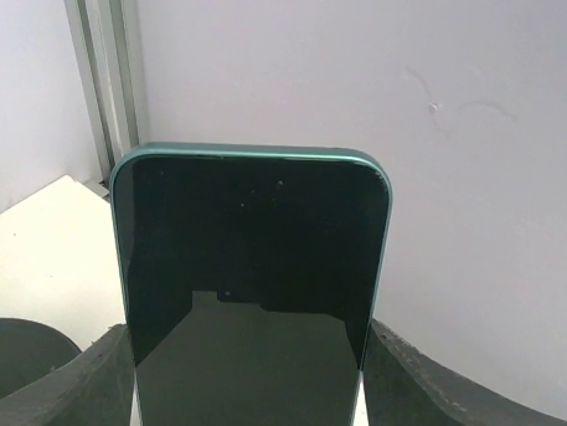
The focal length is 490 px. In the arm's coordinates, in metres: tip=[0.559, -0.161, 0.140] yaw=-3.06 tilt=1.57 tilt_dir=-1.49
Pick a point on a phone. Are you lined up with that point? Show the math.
Phone: pixel (246, 345)
Going straight down, the gripper lands at: (252, 334)
Gap right in the image ≈ -0.002 m
Gap up in the image ≈ -0.007 m
Image right, in the arm's axes = (cos(yaw), sin(yaw)) = (cos(-3.06), sin(-3.06)) = (-0.997, -0.082)
Image up, in the arm's axes = (-sin(yaw), cos(yaw)) = (0.082, -0.997)
Move = gap right × image right + gap up × image up = -0.002 × (-0.997, -0.082) + (-0.007) × (0.082, -0.997) = (0.001, 0.007) m
Goal = tip + move = (0.559, -0.161) + (0.001, 0.007) = (0.560, -0.154) m
Length of the move = √(0.001² + 0.007²) = 0.007 m
Lined up (within 0.02 m)? 0.007 < 0.02, so yes
